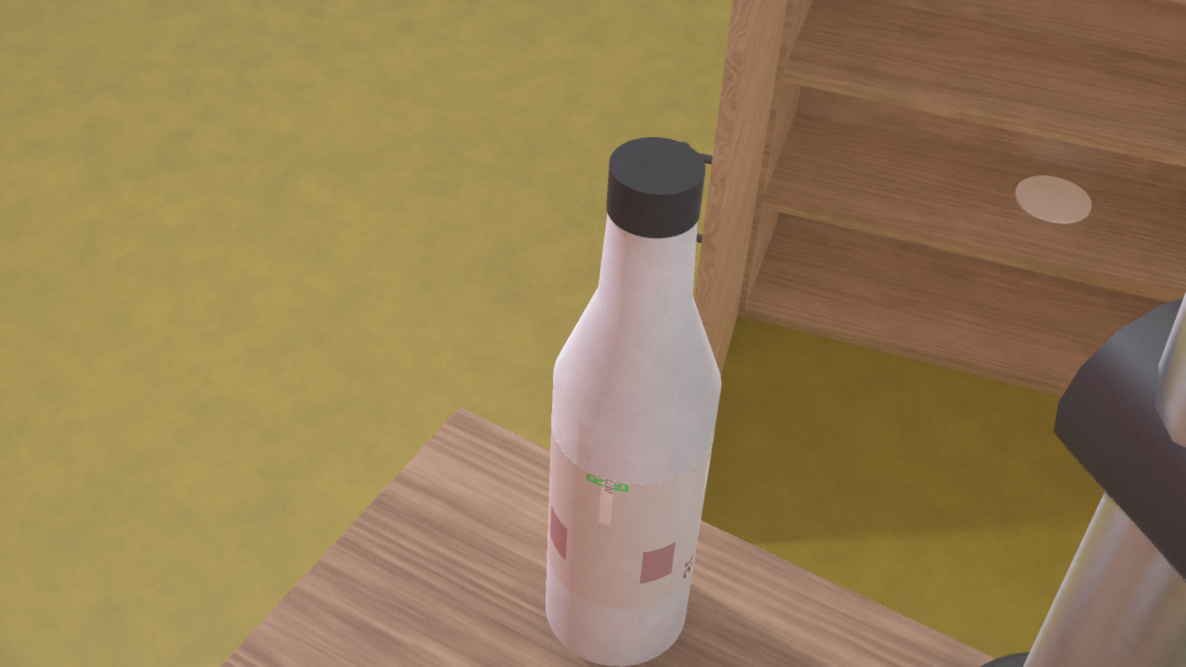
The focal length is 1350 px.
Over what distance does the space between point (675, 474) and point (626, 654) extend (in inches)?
4.26

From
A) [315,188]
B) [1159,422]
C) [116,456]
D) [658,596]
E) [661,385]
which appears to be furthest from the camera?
[315,188]

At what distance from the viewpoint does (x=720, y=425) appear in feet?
5.49

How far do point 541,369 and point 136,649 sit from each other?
594 mm

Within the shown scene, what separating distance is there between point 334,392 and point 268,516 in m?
0.20

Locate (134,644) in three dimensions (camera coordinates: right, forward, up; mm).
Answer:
(-477, 1409, -323)

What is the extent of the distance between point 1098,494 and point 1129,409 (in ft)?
4.36

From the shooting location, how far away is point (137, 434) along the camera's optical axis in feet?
5.31

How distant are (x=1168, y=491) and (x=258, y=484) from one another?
1.33 meters

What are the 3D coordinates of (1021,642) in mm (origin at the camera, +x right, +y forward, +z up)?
(462, 1459, -333)

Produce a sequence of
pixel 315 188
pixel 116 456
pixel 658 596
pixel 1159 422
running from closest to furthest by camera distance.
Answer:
pixel 1159 422
pixel 658 596
pixel 116 456
pixel 315 188

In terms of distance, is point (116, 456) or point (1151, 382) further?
point (116, 456)

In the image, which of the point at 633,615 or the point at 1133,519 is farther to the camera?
the point at 633,615

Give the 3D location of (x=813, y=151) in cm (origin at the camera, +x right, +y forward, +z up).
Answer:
(28.6, 176.0, 23.7)

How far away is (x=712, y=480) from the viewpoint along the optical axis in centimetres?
160.8

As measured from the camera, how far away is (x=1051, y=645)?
45.3 centimetres

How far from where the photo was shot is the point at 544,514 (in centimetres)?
61.2

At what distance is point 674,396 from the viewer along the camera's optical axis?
1.500 feet

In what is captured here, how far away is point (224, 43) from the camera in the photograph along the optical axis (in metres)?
2.26

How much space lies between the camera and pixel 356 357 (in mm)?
1732

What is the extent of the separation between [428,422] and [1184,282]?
91.7 centimetres

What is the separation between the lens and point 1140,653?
0.42 meters
